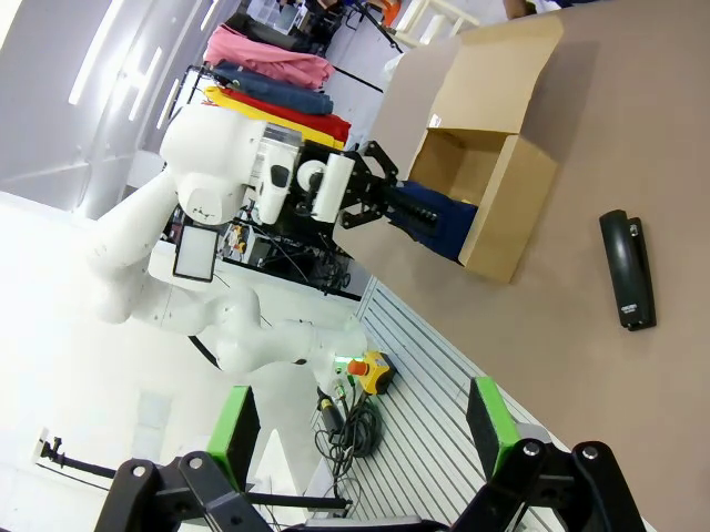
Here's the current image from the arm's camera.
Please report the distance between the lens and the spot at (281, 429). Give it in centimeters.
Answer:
132.4 centimeters
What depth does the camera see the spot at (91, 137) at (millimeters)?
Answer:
3292 millimeters
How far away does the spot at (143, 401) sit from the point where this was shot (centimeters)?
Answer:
151.2 centimeters
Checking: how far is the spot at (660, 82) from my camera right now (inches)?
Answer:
13.4 inches
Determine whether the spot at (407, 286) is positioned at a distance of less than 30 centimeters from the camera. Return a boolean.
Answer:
false
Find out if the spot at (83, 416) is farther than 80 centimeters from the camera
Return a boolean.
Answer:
true
